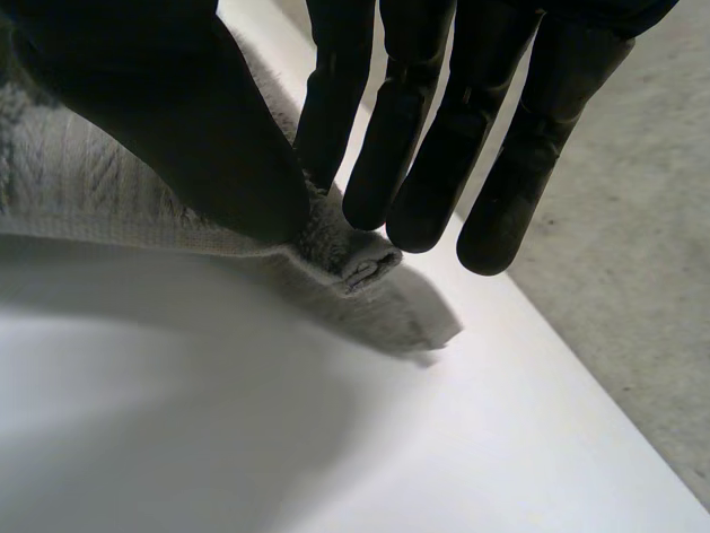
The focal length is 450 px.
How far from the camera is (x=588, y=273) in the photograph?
1.610 feet

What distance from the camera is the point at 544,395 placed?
1.226 ft

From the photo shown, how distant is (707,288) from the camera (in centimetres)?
42.9

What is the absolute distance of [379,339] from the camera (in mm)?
286

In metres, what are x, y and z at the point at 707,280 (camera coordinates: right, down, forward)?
(0.340, 0.014, 0.429)

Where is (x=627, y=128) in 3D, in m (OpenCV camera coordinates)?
(0.285, -0.145, 0.464)

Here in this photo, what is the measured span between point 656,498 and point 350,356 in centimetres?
31.5

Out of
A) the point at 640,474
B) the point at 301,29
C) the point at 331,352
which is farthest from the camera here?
the point at 301,29

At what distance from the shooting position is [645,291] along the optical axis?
1.510 feet

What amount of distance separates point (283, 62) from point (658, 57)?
41.5 cm

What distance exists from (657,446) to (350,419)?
1.318 ft

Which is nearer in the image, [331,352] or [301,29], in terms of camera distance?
[331,352]

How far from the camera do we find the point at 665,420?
0.45m

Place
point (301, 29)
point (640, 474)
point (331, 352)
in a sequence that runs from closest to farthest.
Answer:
point (331, 352) < point (640, 474) < point (301, 29)

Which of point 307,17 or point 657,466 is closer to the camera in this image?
point 657,466

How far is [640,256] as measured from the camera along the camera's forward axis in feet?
1.51

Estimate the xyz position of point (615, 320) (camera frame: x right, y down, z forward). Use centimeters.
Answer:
(27.9, 5.7, 47.7)

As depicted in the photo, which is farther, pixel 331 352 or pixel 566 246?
pixel 566 246

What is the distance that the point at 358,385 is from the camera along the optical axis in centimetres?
24.8

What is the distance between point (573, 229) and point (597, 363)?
0.489ft

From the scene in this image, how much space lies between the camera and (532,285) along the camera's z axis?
52.6 cm

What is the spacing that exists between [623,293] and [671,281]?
43 millimetres
